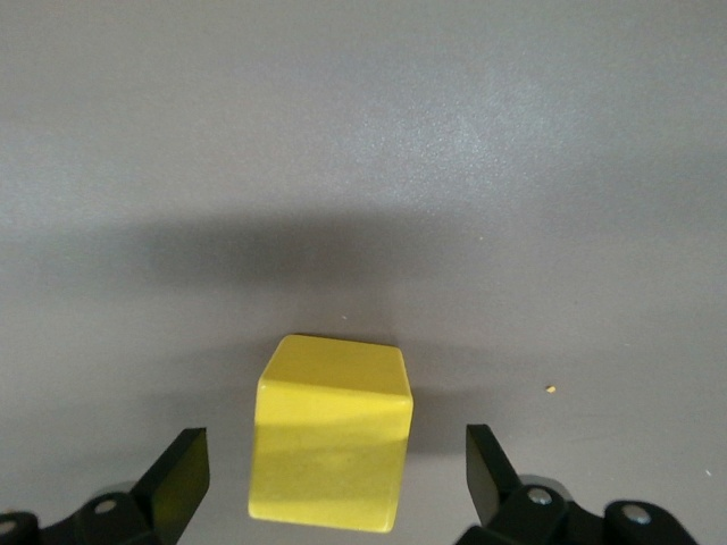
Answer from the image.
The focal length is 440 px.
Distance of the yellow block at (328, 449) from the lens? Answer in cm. about 13.8 cm
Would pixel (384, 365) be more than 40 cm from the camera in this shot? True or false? false
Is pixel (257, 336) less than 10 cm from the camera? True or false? false
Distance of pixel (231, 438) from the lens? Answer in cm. about 18.6 cm
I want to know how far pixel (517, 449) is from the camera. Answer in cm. about 18.6 cm
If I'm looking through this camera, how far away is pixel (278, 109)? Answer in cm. about 16.2 cm
